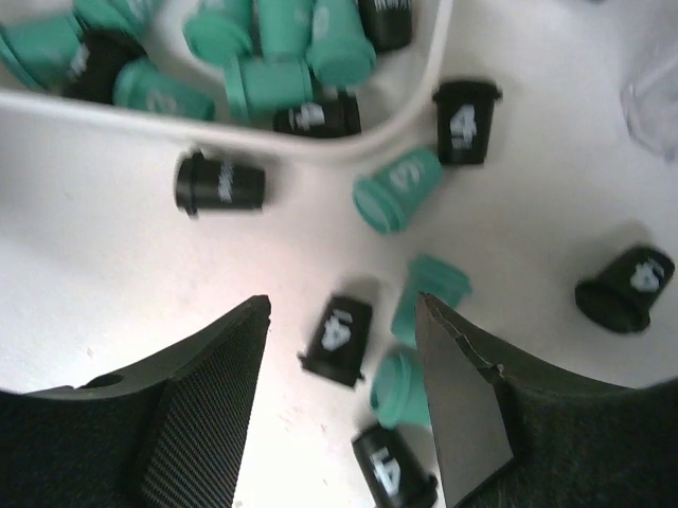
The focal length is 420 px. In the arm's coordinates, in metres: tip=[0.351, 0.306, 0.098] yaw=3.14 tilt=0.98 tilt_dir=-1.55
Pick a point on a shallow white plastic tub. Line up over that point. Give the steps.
Shallow white plastic tub: at (394, 97)
Spot straight below the gripper: (336, 305)
Gap right in the image ≈ 0.033 m
Gap up in the image ≈ 0.117 m
Image right, in the arm's axes = (cos(yaw), sin(yaw)) = (cos(3.14), sin(3.14)) = (-1.000, 0.002)
Image up, in the arm's axes = (-sin(yaw), cos(yaw)) = (-0.002, -1.000)
Move = gap right * image right + gap up * image up = 0.033 * (-1.000, 0.002) + 0.117 * (-0.002, -1.000) = (-0.033, -0.117) m
Goal = tip + move = (0.351, 0.306) + (-0.033, -0.117) = (0.318, 0.189) m
Distance to move = sqrt((-0.033)^2 + (-0.117)^2) = 0.122 m
Lined up already (within 0.02 m)? 0.122 >= 0.02, so no
